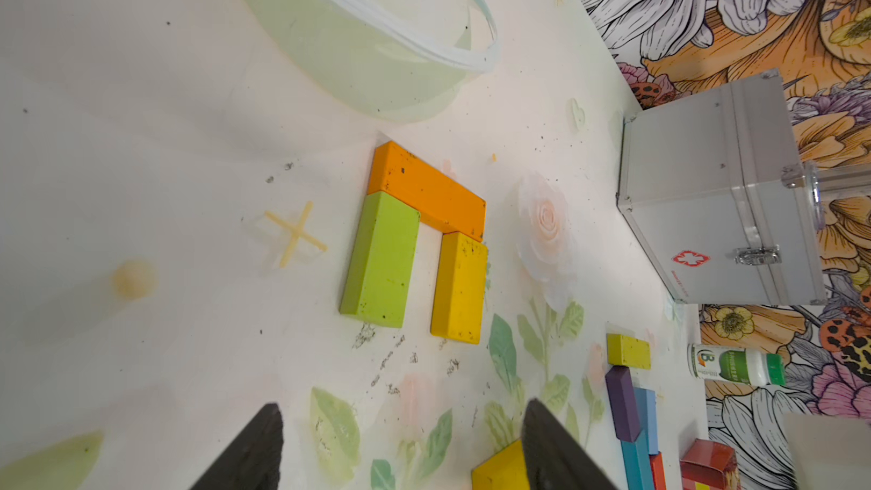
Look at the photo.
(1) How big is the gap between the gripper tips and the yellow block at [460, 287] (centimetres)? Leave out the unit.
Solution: 12.7
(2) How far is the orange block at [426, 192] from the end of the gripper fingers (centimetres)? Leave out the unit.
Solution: 13.3
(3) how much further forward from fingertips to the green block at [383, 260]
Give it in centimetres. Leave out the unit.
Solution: 9.2
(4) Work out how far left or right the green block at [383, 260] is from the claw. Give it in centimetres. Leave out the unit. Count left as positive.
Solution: 1.2
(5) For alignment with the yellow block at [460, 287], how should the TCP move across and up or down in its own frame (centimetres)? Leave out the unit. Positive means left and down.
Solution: (-3.2, 4.4)
